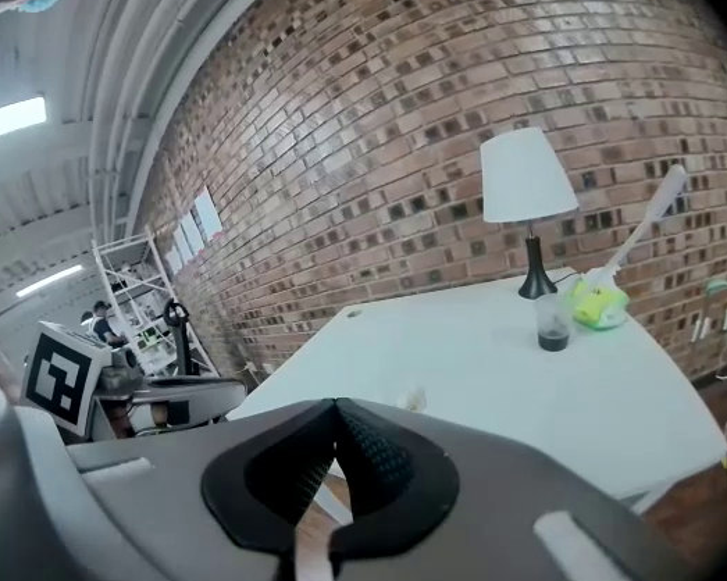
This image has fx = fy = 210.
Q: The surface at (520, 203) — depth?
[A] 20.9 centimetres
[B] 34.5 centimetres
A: [B] 34.5 centimetres
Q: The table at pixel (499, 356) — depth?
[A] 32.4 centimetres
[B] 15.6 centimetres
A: [A] 32.4 centimetres
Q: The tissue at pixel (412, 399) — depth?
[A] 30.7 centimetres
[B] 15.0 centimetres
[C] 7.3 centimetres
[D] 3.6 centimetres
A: [A] 30.7 centimetres
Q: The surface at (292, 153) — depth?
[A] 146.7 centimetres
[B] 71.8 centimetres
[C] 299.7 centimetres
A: [B] 71.8 centimetres
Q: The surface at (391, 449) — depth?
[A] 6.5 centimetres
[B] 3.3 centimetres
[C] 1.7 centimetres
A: [A] 6.5 centimetres
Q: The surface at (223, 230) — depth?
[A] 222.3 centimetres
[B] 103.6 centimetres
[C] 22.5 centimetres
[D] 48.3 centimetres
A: [B] 103.6 centimetres
